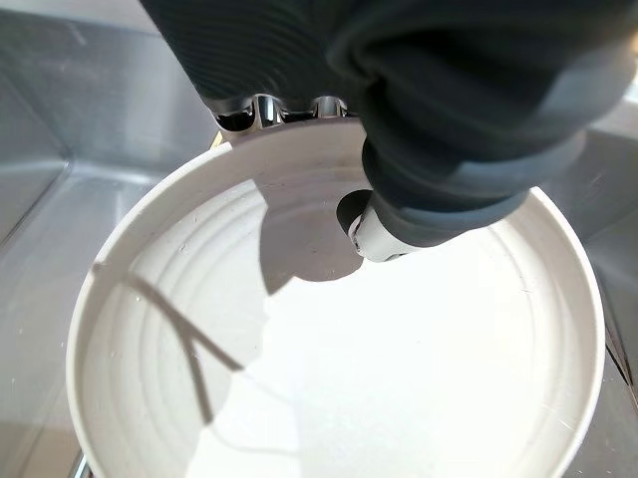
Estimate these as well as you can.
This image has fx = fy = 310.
Q: From the camera, how far is pixel 260,370 in centimetres?
A: Somewhere near 14.3 cm.
Q: For my depth test, please say which of pixel 187,357 and pixel 615,434 is the farther object.
A: My answer is pixel 615,434.
Q: Judging from the image, how far is pixel 260,370 from pixel 615,434 in centimetres?
A: It comes to 37.6 cm.
Q: What is the distance between the camera and pixel 478,271 in centimetres?
A: The camera is 12.6 cm from pixel 478,271.
Q: What distance separates pixel 187,357 from pixel 341,371 in centimetres?
A: The distance is about 6.6 cm.
